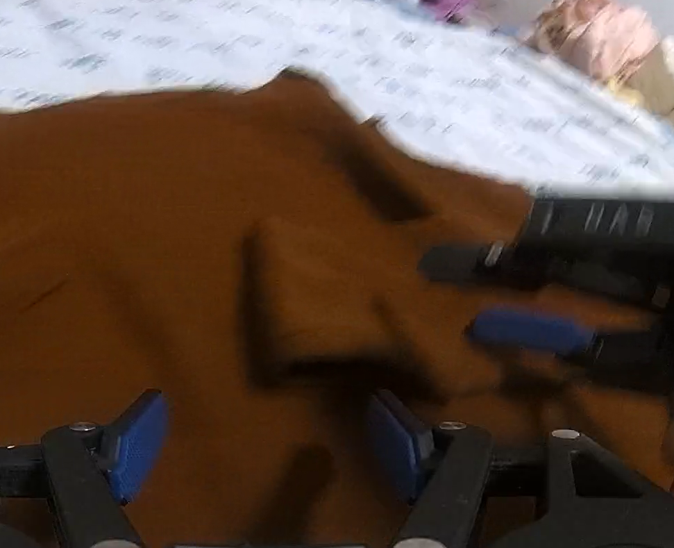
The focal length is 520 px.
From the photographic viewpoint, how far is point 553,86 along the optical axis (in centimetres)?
64.2

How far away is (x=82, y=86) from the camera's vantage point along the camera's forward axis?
29.6cm

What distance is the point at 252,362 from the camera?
0.186 metres

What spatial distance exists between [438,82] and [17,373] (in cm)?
47.9

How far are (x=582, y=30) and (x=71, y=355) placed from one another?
1.151 meters

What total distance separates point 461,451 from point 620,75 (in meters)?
1.159

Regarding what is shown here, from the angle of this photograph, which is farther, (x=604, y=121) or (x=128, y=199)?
(x=604, y=121)

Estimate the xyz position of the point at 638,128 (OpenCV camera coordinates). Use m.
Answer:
(0.431, -0.200, 0.622)

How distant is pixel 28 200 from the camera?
20.3 centimetres

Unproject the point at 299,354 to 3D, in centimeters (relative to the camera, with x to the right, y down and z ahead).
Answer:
(-1.2, 2.7, 17.4)

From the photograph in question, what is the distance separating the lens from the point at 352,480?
16.6cm

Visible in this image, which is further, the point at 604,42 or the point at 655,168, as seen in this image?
the point at 604,42

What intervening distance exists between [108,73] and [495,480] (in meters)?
0.347

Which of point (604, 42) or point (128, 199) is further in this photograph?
point (604, 42)

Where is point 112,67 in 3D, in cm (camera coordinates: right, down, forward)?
(-15.8, -15.1, 32.8)

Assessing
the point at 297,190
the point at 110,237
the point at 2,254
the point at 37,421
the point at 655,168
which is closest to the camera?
the point at 37,421

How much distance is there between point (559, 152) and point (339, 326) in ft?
1.306

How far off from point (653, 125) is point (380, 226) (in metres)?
0.645

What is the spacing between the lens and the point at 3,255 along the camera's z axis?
0.175 meters

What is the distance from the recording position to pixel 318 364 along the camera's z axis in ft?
0.629

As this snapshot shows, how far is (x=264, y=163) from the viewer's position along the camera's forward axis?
27.9cm

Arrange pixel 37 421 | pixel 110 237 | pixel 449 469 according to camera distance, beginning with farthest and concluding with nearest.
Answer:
pixel 110 237
pixel 37 421
pixel 449 469

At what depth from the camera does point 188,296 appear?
0.195 meters
